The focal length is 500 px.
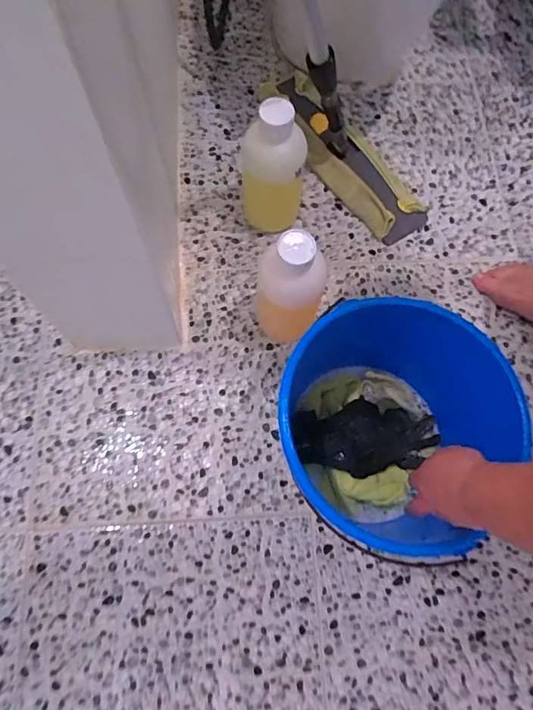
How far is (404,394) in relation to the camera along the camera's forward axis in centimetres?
71.3

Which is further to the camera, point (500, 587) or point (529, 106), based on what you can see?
point (529, 106)

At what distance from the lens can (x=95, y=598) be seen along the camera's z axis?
674 millimetres

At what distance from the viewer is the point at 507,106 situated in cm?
94.4

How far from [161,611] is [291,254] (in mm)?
501

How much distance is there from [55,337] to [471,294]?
0.68 m

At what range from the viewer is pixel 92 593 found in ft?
2.22

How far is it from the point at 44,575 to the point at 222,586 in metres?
0.25

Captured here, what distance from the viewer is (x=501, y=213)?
88.8 cm

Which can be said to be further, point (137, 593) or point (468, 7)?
point (468, 7)

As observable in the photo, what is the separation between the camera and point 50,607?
66.9cm

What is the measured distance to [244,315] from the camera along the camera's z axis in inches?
31.78

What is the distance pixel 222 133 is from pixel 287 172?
27.4cm

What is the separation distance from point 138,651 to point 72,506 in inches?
8.34

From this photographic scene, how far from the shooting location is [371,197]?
0.88 meters

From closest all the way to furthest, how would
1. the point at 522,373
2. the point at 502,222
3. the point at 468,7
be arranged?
the point at 522,373 < the point at 502,222 < the point at 468,7

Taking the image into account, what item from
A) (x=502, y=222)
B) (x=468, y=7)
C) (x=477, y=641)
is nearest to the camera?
(x=477, y=641)

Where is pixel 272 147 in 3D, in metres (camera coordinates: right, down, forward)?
(0.009, -0.290, 0.695)

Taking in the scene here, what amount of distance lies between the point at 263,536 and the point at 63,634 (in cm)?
29.2

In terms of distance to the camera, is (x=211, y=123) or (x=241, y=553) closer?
(x=241, y=553)

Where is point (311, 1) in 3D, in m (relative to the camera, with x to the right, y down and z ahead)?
(0.057, -0.451, 0.635)

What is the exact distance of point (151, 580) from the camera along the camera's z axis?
68.3 centimetres

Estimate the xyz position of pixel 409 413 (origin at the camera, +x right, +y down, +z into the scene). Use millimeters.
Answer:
(205, 84, 713)
